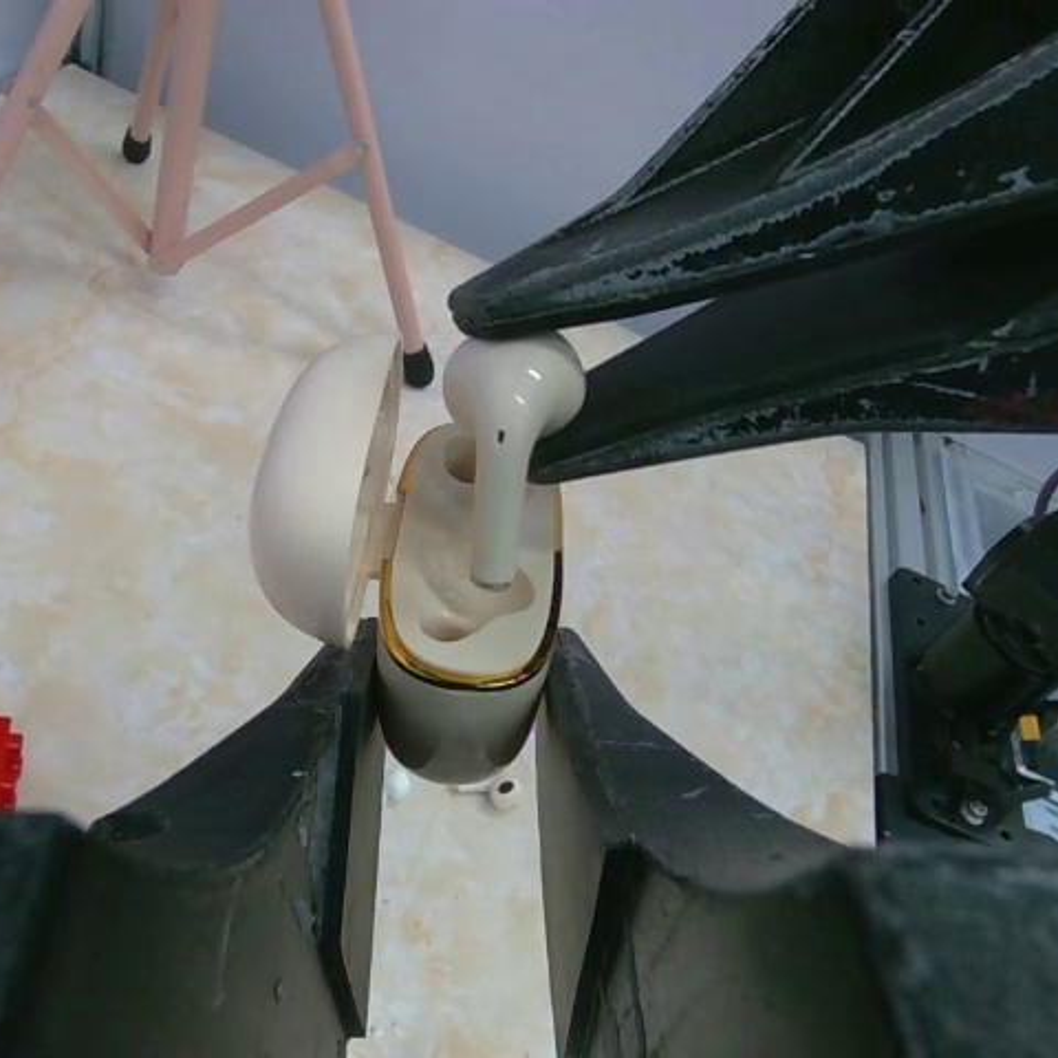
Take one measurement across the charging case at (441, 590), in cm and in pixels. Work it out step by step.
True size ≈ 4.5 cm
Opposite edges: (271, 434), (542, 684)
Size in the image = √((542 − 271)² + (684 − 434)²) = 369 px
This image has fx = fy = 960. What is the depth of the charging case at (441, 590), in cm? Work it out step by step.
Distance from the camera = focal length × true size / size in the image = 960 × 4.5 / 369 = 11.7 cm
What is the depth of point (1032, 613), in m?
0.479
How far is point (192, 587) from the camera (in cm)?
45.5
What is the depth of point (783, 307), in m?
0.107
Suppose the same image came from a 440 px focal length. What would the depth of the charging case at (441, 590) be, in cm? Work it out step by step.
Distance from the camera = focal length × true size / size in the image = 440 × 4.5 / 369 = 5.4 cm
